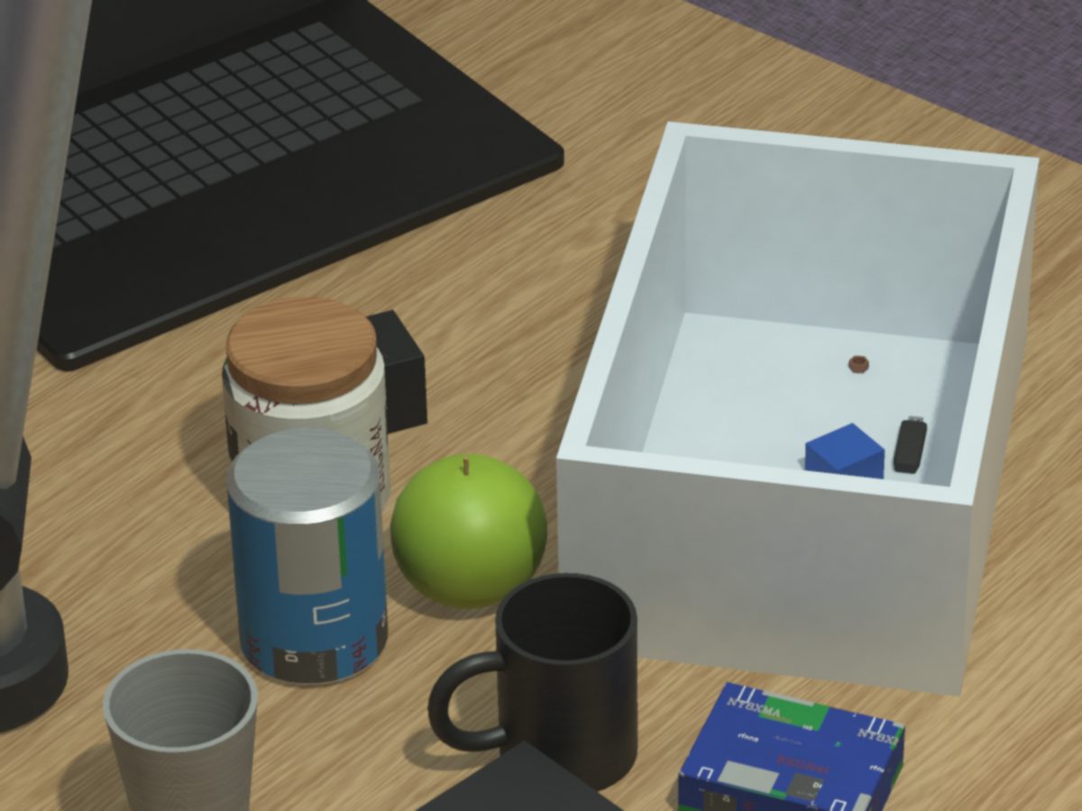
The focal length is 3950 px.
Q1. distance camera the block at <846, 453>
A1. roughly 2.05 m

Q2. distance camera the plug at <910, 445>
A2. roughly 2.08 m

Q3. distance camera the can at <308, 556>
A3. roughly 1.89 m

Q4. distance camera the laptop at <255, 159>
A4. roughly 2.30 m

